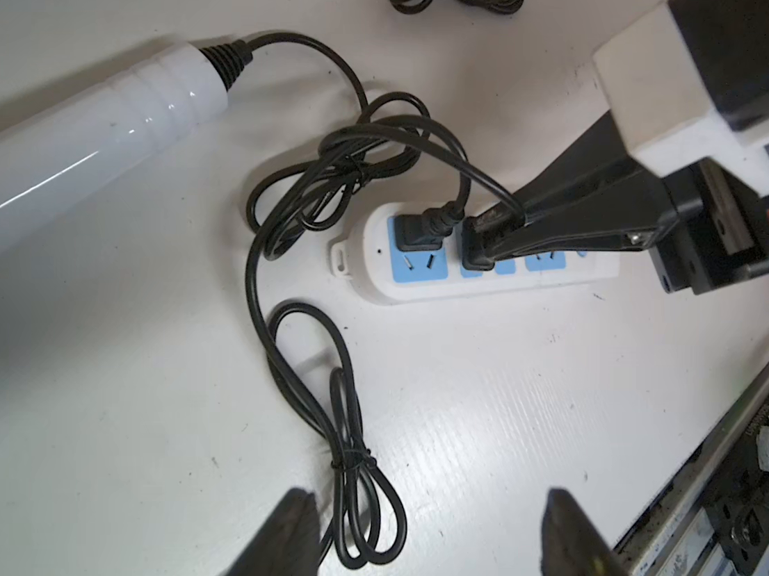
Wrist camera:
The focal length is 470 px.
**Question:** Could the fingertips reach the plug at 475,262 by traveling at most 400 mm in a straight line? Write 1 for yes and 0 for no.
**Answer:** 1

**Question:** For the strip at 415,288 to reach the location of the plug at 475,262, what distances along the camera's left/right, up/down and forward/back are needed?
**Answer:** 32 mm right, then 13 mm up, then 1 mm back

